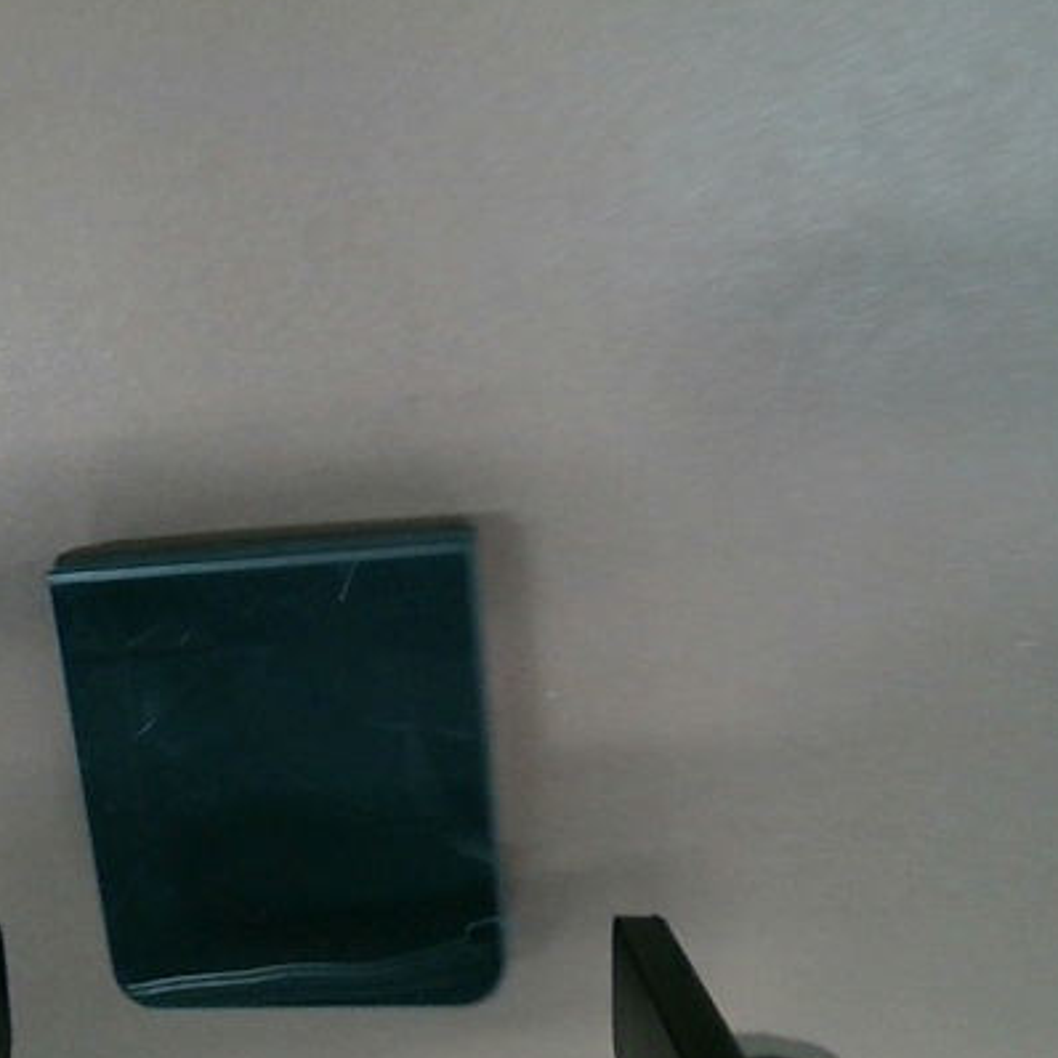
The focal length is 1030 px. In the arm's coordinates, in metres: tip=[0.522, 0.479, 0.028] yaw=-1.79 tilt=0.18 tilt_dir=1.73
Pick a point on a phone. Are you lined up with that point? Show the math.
Phone: at (280, 769)
Where the gripper would land: (326, 902)
Gap right in the picture ≈ -0.007 m
Gap up in the picture ≈ 0.024 m
Picture right, in the arm's axes = (cos(yaw), sin(yaw)) = (cos(-1.79), sin(-1.79)) = (-0.217, -0.976)
Picture up, in the arm's axes = (-sin(yaw), cos(yaw)) = (0.976, -0.217)
Move = gap right × picture right + gap up × picture up = -0.007 × (-0.217, -0.976) + 0.024 × (0.976, -0.217) = (0.025, 0.002) m
New position = tip + move = (0.522, 0.479) + (0.025, 0.002) = (0.547, 0.481) m
Length of the move = √(0.025² + 0.002²) = 0.025 m
Lined up (within 0.02 m)? 0.025 ≥ 0.02, so no
